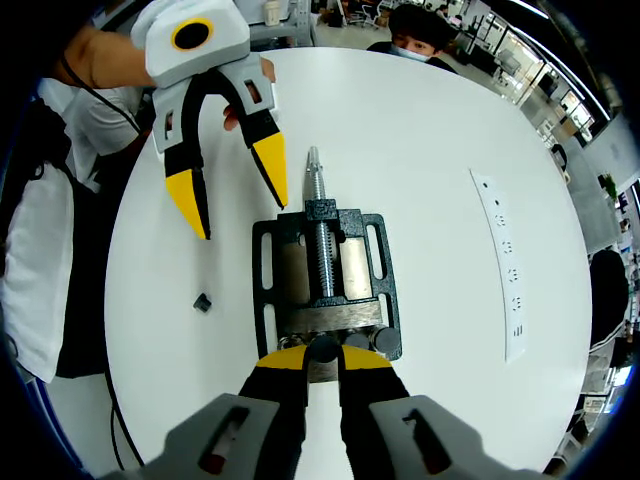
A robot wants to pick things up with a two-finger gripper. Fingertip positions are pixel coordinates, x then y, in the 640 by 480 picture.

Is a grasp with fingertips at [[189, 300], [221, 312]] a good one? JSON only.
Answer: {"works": true}

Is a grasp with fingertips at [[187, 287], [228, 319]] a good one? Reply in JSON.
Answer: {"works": true}

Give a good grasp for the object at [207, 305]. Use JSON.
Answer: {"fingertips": [[205, 321], [206, 284]]}

